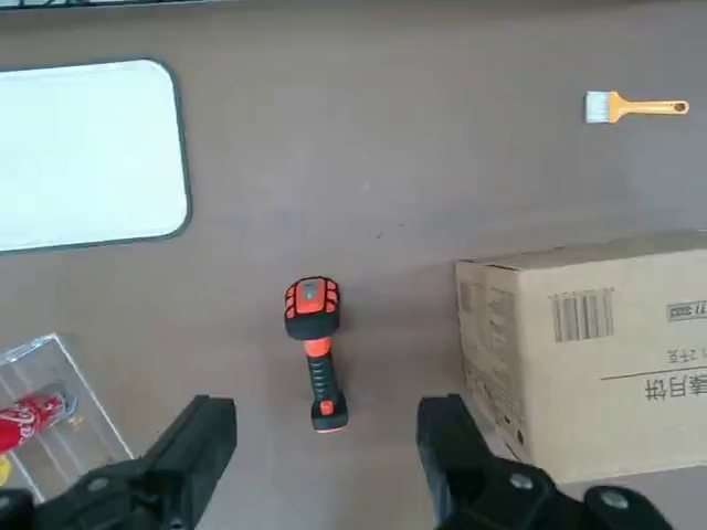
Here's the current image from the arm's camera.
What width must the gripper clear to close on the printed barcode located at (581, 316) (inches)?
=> Around 2.0 inches, I'd say.
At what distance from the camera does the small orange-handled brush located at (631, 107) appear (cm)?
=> 59.9 centimeters, roughly.
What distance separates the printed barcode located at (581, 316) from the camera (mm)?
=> It's about 378 millimeters away.
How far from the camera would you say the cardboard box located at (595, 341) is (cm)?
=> 37.9 centimeters, roughly.
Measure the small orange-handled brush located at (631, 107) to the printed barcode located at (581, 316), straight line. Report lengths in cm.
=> Approximately 39.7 centimeters.
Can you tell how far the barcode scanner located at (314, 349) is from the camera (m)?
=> Estimated at 0.539 meters.
